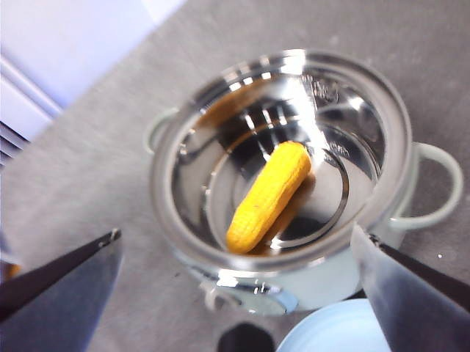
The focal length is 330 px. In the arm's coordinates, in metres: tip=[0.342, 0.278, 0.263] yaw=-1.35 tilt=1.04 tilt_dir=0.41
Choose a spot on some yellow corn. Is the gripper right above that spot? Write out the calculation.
Yellow corn: pixel (268, 194)
Going straight down, the gripper lands at: (312, 343)
Gap right in the image ≈ -0.018 m
Gap up in the image ≈ 0.119 m
Image right, in the arm's axes = (cos(yaw), sin(yaw)) = (cos(-1.35), sin(-1.35)) = (0.219, -0.976)
Image up, in the arm's axes = (-sin(yaw), cos(yaw)) = (0.976, 0.219)
Move = gap right × image right + gap up × image up = -0.018 × (0.219, -0.976) + 0.119 × (0.976, 0.219) = (0.112, 0.044) m
Target = tip + move = (0.342, 0.278) + (0.112, 0.044) = (0.454, 0.322) m
Length of the move = √(0.112² + 0.044²) = 0.120 m
Lined up (within 0.02 m)? 0.120 ≥ 0.02, so no
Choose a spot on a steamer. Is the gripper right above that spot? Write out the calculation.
Steamer: pixel (170, 219)
Going straight down, the gripper lands at: (312, 343)
Gap right in the image ≈ -0.102 m
Gap up in the image ≈ 0.085 m
Image right, in the arm's axes = (cos(yaw), sin(yaw)) = (cos(-1.35), sin(-1.35)) = (0.219, -0.976)
Image up, in the arm's axes = (-sin(yaw), cos(yaw)) = (0.976, 0.219)
Move = gap right × image right + gap up × image up = -0.102 × (0.219, -0.976) + 0.085 × (0.976, 0.219) = (0.061, 0.118) m
Target = tip + move = (0.342, 0.278) + (0.061, 0.118) = (0.403, 0.396) m
Length of the move = √(0.061² + 0.118²) = 0.133 m
Lined up (within 0.02 m)? 0.133 ≥ 0.02, so no
